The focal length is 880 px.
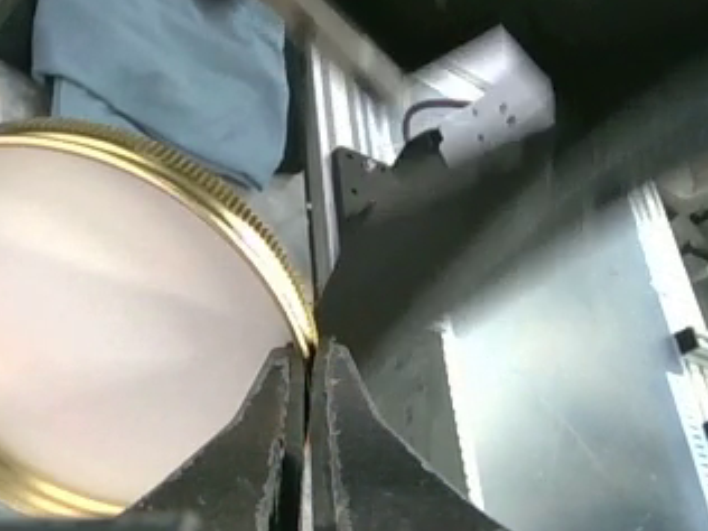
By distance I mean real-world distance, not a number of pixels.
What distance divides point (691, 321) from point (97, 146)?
1.05 m

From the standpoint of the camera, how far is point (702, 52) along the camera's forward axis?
6.18 inches

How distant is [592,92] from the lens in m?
0.17

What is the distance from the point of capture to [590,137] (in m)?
0.16

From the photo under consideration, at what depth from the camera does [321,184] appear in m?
0.77

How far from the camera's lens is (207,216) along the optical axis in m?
0.14

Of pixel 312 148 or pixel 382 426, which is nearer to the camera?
pixel 382 426

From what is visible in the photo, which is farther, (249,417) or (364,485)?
(249,417)

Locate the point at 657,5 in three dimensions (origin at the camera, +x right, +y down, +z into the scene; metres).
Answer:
(0.055, -0.047, 0.161)

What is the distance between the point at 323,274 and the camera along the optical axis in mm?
719

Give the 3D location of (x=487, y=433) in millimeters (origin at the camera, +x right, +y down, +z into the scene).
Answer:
(111, 141, 747)

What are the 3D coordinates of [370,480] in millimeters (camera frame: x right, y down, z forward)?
(2, 21, 88)

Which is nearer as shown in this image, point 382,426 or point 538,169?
point 382,426

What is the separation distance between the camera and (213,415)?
6.43 inches

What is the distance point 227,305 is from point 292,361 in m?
0.02

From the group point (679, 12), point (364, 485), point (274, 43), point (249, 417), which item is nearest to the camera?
point (364, 485)

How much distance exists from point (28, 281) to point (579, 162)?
0.339ft

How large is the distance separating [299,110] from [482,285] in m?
0.66

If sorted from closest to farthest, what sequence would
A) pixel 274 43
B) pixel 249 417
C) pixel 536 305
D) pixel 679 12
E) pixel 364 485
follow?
1. pixel 364 485
2. pixel 249 417
3. pixel 679 12
4. pixel 274 43
5. pixel 536 305

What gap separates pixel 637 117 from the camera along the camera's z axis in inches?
6.26

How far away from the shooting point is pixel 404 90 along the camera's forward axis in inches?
7.96

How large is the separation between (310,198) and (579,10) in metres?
0.61

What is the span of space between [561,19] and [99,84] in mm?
506
